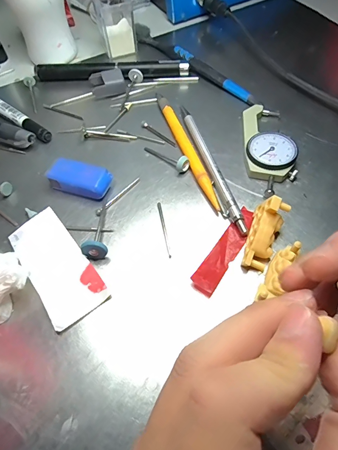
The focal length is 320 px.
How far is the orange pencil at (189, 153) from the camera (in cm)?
25.9
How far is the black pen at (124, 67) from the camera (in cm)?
31.3
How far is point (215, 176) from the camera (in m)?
0.244
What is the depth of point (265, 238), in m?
0.200
